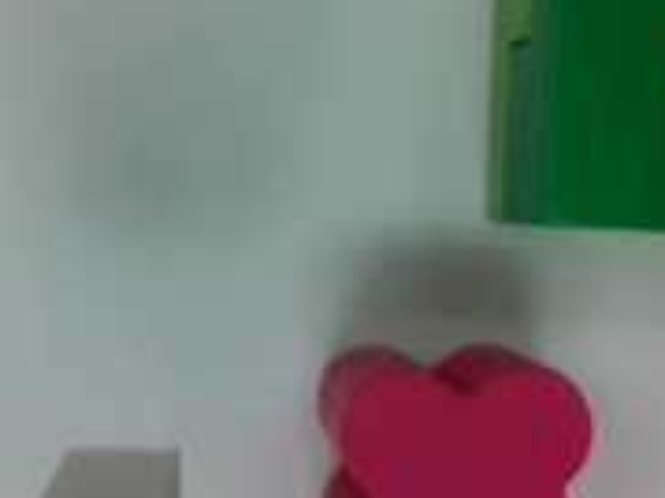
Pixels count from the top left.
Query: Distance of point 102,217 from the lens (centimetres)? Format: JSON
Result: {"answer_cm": 19.6}
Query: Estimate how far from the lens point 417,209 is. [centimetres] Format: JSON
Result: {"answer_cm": 20.4}
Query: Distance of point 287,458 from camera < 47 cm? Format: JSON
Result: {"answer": true}
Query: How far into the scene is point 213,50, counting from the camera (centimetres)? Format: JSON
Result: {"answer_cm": 19.7}
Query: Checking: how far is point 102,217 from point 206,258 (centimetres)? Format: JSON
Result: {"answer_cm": 2.0}
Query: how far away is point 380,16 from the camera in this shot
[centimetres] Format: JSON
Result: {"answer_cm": 20.1}
